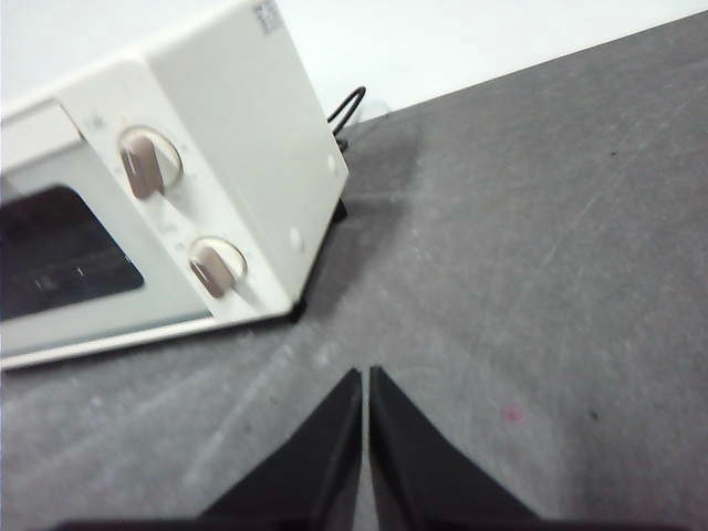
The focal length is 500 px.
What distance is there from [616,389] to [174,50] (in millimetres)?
285

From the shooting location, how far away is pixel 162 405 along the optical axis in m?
0.349

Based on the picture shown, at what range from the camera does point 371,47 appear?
65.1cm

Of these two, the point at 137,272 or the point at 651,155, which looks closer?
the point at 137,272

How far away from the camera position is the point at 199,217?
0.306 m

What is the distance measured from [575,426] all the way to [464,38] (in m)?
0.543

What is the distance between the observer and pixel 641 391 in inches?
9.06

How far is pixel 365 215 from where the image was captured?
47.5 centimetres

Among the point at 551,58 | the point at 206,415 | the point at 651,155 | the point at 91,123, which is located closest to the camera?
the point at 91,123

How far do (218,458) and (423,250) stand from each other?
8.12 inches

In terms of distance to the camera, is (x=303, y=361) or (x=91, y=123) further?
(x=303, y=361)

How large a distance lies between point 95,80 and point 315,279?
0.212 metres

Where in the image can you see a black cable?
[351,111]

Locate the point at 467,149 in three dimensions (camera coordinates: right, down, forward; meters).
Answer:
(0.108, -0.118, 0.515)

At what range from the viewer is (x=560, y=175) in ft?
1.337

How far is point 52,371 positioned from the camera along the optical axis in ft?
1.460

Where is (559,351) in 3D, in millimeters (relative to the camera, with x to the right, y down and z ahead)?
(104, 46, 265)

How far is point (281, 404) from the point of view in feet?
1.010
